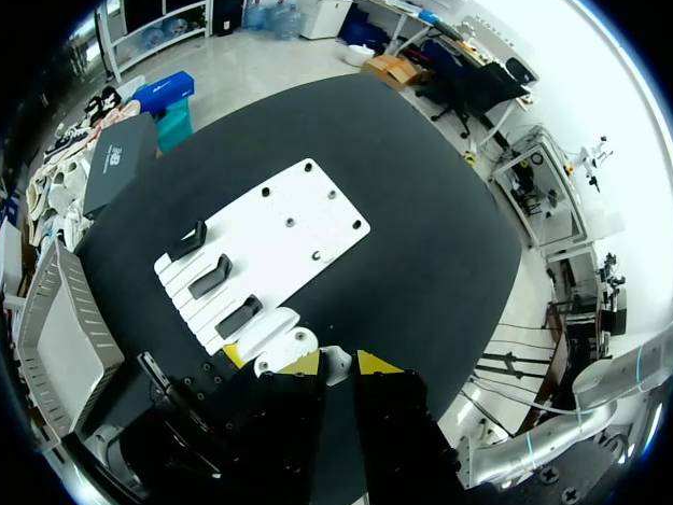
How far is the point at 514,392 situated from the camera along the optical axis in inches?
53.74

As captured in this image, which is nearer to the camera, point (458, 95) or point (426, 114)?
point (458, 95)

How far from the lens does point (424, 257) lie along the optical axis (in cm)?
38.0

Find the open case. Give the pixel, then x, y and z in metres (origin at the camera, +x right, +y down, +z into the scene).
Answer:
(272,331), at (-0.040, 0.049, 0.133)

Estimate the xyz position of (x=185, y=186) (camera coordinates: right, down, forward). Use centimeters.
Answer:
(-24.1, -10.9, 29.6)

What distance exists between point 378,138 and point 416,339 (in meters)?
0.393

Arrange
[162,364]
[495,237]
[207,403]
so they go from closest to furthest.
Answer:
[207,403], [162,364], [495,237]

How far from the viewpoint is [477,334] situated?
1.245 feet

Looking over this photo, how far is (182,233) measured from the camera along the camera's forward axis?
280 millimetres

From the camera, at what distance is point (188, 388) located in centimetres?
11.6

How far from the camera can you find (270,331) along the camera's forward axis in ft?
0.433

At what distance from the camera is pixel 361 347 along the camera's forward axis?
0.312 meters

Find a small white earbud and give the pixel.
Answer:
(337, 359)

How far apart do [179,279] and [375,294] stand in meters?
0.288

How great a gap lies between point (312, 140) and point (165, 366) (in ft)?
1.451

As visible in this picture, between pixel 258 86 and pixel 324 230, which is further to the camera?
pixel 258 86

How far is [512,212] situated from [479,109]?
1094 millimetres

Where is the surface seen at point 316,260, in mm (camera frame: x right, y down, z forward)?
(-28, 10, 315)

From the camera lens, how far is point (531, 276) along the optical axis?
67.19 inches
